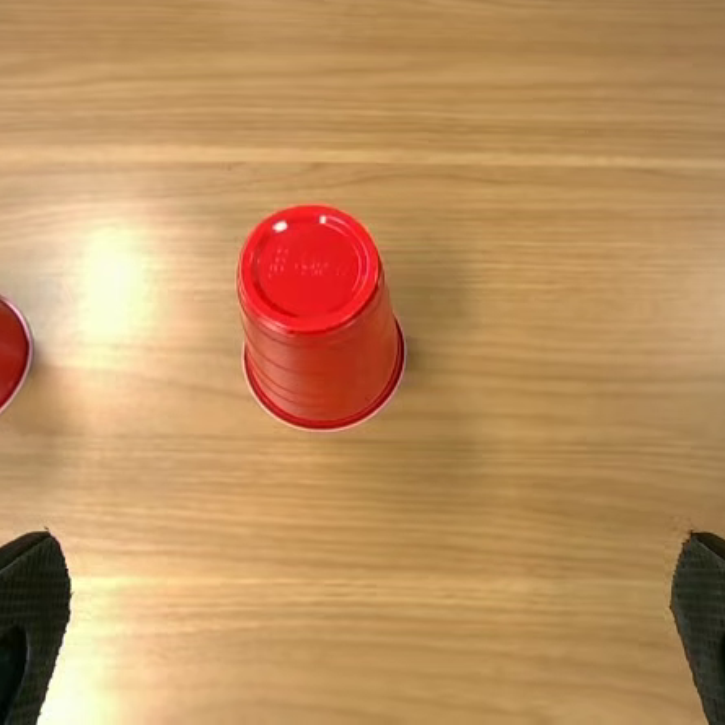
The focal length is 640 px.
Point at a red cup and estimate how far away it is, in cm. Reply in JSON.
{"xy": [321, 329], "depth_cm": 26.7}
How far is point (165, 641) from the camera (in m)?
0.33
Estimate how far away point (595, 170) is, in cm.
42.9
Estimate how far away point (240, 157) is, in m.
0.43
